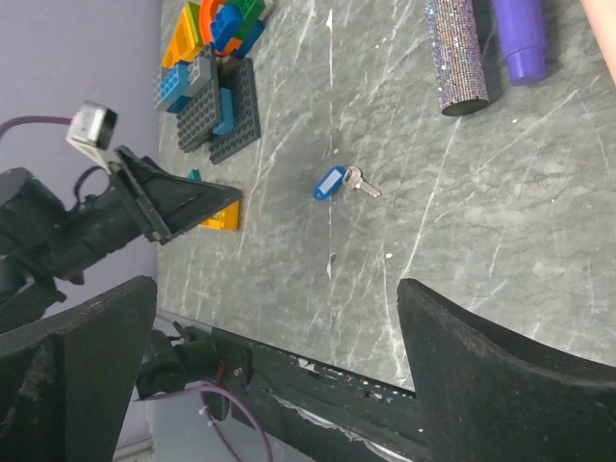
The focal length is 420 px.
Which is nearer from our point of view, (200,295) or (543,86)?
(543,86)

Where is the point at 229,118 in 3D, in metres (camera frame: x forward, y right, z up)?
(0.634, -0.121, 0.172)

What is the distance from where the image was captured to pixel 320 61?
0.521m

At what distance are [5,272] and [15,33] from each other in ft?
1.921

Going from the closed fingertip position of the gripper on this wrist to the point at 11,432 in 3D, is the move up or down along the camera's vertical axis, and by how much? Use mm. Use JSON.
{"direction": "down", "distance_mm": 17}

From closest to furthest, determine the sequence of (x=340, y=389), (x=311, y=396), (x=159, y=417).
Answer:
(x=340, y=389) < (x=311, y=396) < (x=159, y=417)

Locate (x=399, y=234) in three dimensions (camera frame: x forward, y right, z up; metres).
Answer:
(0.433, 0.094, -0.003)

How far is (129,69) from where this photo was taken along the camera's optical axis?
0.873 m

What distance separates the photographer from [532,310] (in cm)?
34.1

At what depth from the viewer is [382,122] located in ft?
1.477

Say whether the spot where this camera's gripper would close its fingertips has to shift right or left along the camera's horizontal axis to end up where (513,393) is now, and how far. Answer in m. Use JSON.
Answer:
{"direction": "right", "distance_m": 0.047}

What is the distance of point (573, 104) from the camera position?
0.321 metres

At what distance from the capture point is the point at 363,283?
46.7 cm

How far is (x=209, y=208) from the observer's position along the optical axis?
41.2 centimetres

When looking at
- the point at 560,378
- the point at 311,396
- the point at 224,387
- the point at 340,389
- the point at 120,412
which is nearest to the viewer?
the point at 560,378

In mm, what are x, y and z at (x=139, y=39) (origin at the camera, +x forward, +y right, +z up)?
(888, -369, 417)

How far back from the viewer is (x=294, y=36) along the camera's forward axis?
55.7 cm

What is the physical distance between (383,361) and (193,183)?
0.269 m

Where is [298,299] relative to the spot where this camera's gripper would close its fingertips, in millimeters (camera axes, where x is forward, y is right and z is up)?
(395, 0, -71)

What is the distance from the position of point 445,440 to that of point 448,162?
0.328 m

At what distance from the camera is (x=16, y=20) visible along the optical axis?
737 millimetres

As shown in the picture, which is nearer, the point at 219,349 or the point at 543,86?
the point at 543,86

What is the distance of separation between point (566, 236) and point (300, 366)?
0.342 meters

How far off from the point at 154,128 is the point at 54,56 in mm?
227

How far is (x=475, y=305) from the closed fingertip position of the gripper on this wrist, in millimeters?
280

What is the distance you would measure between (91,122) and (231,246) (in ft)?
1.022

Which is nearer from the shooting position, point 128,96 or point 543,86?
point 543,86
